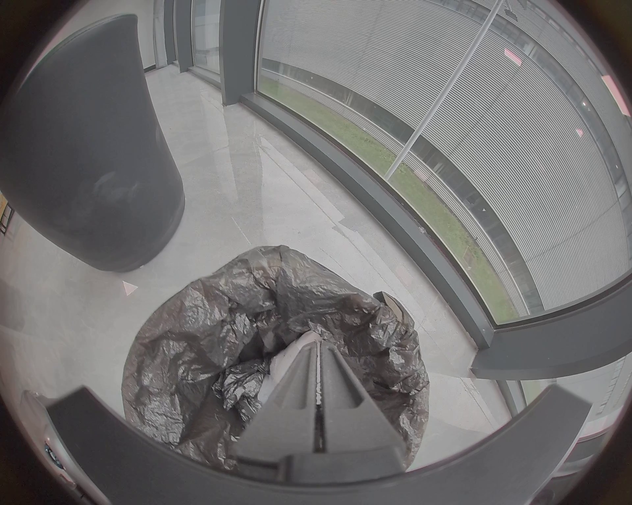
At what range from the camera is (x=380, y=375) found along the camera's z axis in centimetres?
11.4

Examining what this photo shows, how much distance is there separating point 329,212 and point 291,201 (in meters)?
0.100

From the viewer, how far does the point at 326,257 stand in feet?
1.205

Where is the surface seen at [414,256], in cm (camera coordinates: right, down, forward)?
(26.3, 0.7, 41.4)

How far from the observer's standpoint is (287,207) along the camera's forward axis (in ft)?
1.315

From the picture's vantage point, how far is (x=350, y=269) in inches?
14.55

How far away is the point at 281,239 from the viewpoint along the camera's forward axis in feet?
1.180

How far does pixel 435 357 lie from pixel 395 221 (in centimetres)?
36.9

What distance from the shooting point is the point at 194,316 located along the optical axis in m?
0.086

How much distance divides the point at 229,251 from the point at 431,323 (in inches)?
19.87

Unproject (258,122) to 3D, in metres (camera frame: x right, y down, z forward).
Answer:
(-0.222, -0.518, 0.547)

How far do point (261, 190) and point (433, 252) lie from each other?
47.8 centimetres

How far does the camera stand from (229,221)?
0.352 metres

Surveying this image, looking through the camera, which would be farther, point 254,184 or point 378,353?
point 254,184

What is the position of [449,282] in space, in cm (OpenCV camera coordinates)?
(35.1, 7.5, 37.0)

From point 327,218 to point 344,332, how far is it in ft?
1.084

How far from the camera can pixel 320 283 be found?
0.323ft

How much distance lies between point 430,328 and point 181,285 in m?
0.568

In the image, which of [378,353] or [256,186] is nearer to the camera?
[378,353]

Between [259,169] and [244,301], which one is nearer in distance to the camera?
[244,301]

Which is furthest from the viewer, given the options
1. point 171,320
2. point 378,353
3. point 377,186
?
point 377,186

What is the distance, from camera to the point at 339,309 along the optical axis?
0.342 ft

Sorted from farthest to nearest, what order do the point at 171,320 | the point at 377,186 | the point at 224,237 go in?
the point at 377,186, the point at 224,237, the point at 171,320
